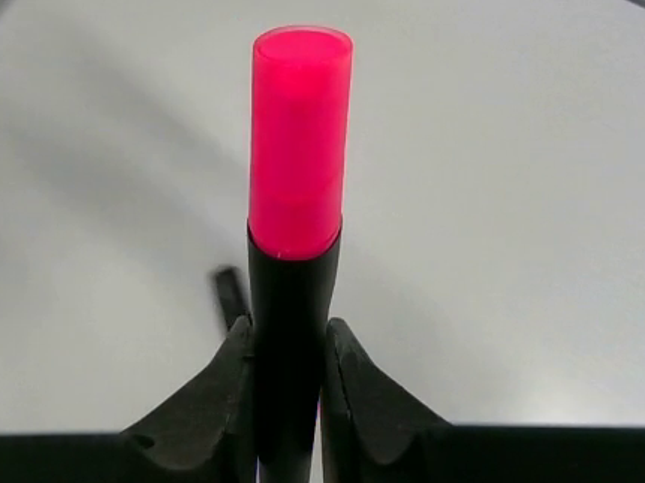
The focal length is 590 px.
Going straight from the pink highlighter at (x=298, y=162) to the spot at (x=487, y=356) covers 364 millimetres.
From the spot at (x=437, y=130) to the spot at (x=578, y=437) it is 461 millimetres.
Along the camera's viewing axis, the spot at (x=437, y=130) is 478 millimetres out.
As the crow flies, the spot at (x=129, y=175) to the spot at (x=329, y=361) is 477 millimetres.
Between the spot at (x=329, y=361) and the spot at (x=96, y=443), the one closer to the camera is the spot at (x=96, y=443).
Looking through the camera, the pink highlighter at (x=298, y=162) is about 91 millimetres away.
